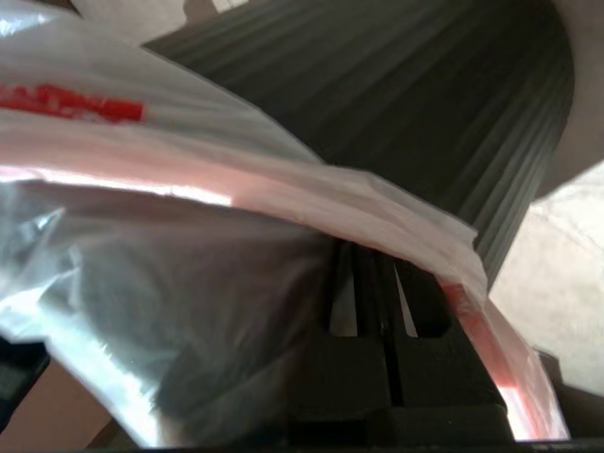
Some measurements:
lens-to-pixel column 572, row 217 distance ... 31.4 cm
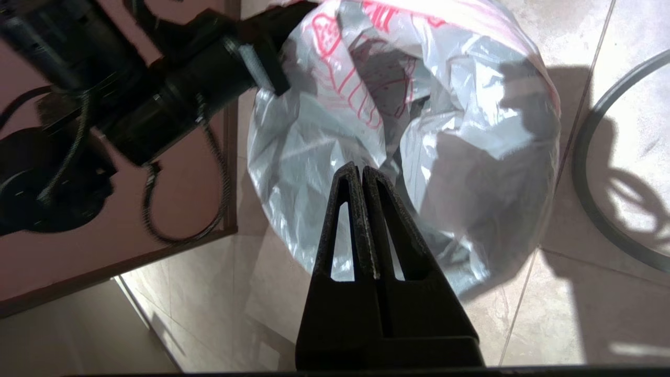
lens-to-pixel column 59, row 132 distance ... 23.5 cm
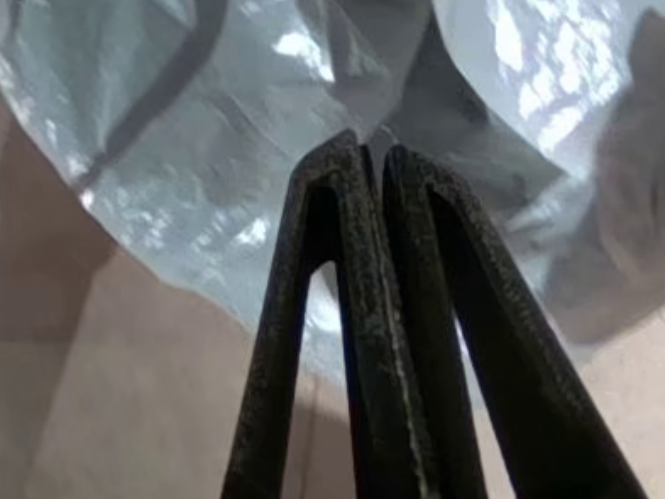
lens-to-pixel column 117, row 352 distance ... 74.7 cm
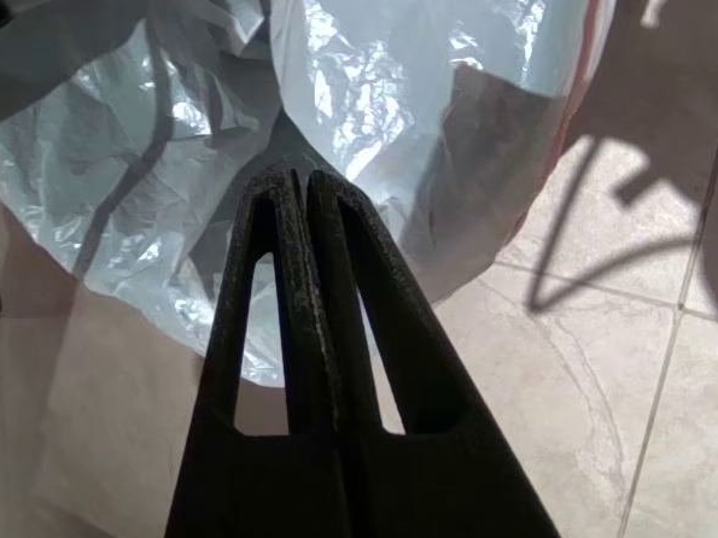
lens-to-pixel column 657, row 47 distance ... 44.0 cm
